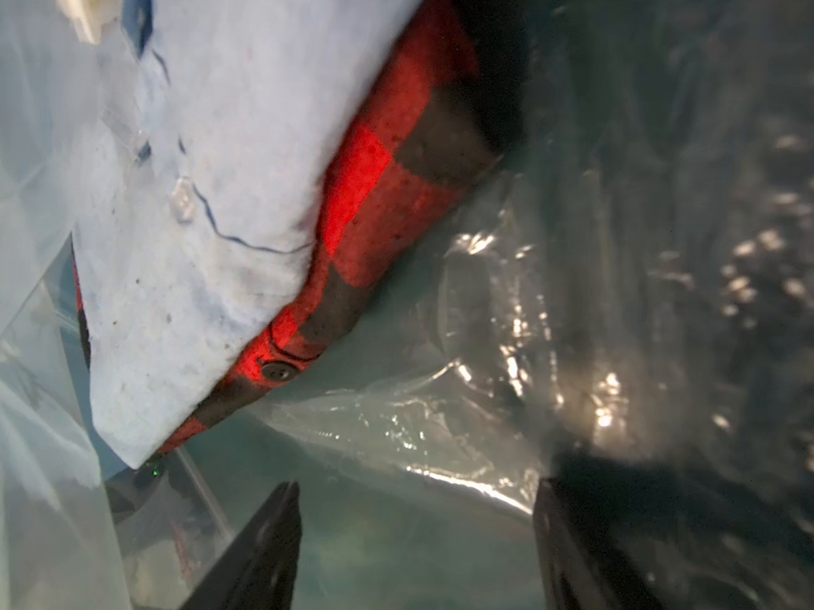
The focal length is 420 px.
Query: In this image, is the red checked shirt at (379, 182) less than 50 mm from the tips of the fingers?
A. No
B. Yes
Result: A
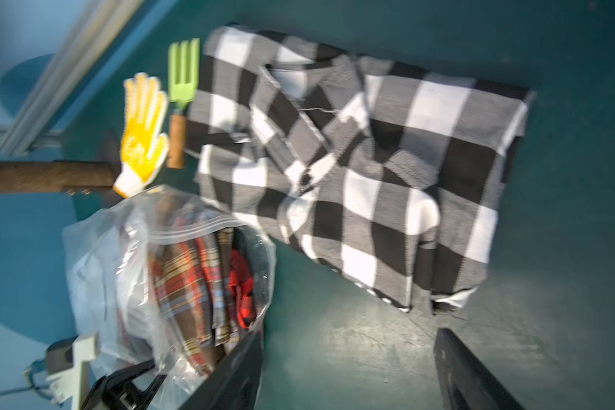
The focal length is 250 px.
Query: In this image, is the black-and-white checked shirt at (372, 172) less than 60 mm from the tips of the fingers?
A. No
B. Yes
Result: A
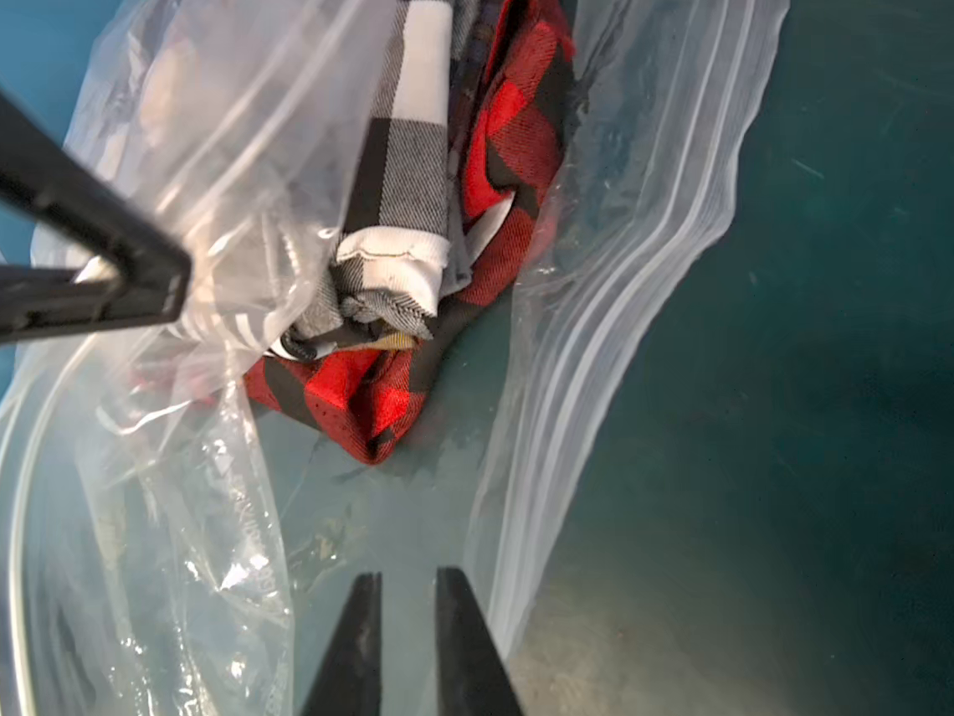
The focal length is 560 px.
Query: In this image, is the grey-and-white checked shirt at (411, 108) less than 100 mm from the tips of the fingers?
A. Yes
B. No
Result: B
